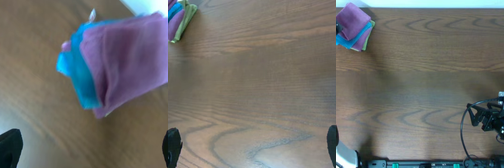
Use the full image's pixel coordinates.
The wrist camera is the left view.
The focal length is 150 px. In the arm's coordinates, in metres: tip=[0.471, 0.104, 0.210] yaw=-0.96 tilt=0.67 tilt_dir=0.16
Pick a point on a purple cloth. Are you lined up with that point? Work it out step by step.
Purple cloth: at (132, 54)
Going straight down, the gripper lands at: (53, 114)
Offset right in the image ≈ 0.098 m
Offset up in the image ≈ 0.093 m
Image right, in the arm's axes = (cos(yaw), sin(yaw)) = (cos(-0.96), sin(-0.96)) = (0.574, -0.819)
Image up, in the arm's axes = (-sin(yaw), cos(yaw)) = (0.819, 0.574)
Move = offset right × image right + offset up × image up = 0.098 × (0.574, -0.819) + 0.093 × (0.819, 0.574) = (0.132, -0.027) m
Target = tip + move = (0.471, 0.104) + (0.132, -0.027) = (0.603, 0.077) m
Length of the move = √(0.132² + (-0.027)²) = 0.135 m
Lined up (within 0.02 m)? 0.135 ≥ 0.02, so no
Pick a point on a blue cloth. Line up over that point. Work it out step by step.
Blue cloth: at (80, 80)
Going straight down, the gripper lands at: (53, 114)
Offset right in the image ≈ 0.031 m
Offset up in the image ≈ 0.056 m
Image right, in the arm's axes = (cos(yaw), sin(yaw)) = (cos(-0.96), sin(-0.96)) = (0.574, -0.819)
Image up, in the arm's axes = (-sin(yaw), cos(yaw)) = (0.819, 0.574)
Move = offset right × image right + offset up × image up = 0.031 × (0.574, -0.819) + 0.056 × (0.819, 0.574) = (0.064, 0.007) m
Target = tip + move = (0.471, 0.104) + (0.064, 0.007) = (0.535, 0.111) m
Length of the move = √(0.064² + 0.007²) = 0.064 m
Lined up before the move (within 0.02 m)? 0.064 ≥ 0.02, so no
